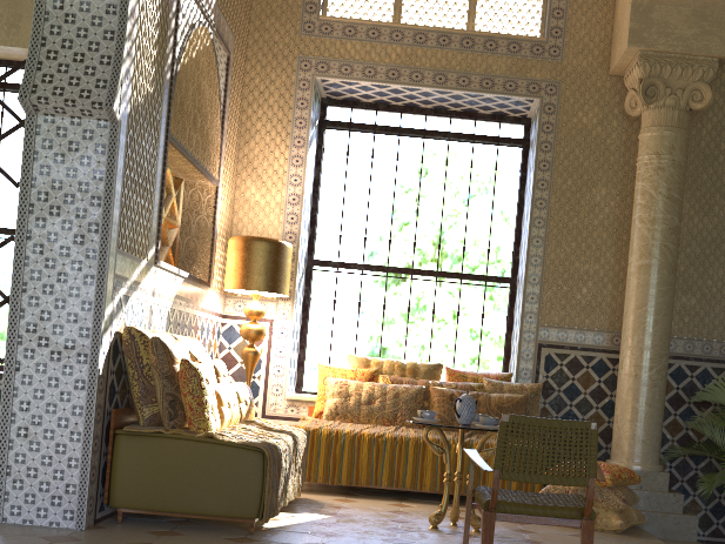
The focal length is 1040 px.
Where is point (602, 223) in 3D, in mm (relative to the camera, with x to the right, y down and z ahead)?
(2986, -603, 12919)

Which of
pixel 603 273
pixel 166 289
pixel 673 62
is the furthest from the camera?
pixel 603 273

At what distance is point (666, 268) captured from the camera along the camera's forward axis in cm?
1193

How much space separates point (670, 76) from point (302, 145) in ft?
14.7

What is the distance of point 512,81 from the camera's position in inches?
518

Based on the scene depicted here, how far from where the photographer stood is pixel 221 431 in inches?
342

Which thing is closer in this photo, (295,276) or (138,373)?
(138,373)

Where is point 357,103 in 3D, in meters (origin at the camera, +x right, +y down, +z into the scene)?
(-0.05, -2.21, 14.20)

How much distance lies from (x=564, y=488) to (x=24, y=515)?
17.2 ft

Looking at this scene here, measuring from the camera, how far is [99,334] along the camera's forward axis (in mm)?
8012

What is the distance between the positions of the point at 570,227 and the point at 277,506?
5.88 metres

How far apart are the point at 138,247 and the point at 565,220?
5.93 m

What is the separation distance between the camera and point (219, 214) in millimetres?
12319

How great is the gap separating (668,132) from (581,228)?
1.61 m

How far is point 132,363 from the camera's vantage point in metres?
8.63

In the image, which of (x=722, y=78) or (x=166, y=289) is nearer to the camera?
(x=166, y=289)

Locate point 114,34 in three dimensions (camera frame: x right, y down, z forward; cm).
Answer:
(-184, -176, 822)

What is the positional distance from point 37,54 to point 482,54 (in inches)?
255

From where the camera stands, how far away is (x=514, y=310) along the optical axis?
544 inches

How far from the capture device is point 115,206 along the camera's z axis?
8.30 meters

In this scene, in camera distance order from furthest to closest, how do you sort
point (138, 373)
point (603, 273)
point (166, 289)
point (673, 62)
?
point (603, 273)
point (673, 62)
point (166, 289)
point (138, 373)

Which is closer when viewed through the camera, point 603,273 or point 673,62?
point 673,62

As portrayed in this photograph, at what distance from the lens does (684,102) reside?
39.8ft
